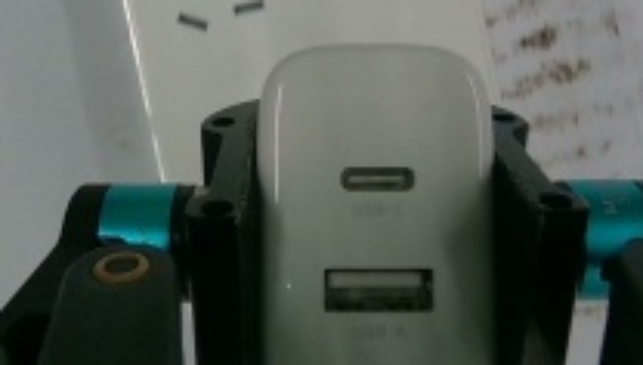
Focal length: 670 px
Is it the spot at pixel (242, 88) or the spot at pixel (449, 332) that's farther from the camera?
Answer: The spot at pixel (242, 88).
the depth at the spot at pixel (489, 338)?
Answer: 9 cm.
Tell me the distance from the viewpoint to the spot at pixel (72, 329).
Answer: 6 cm.
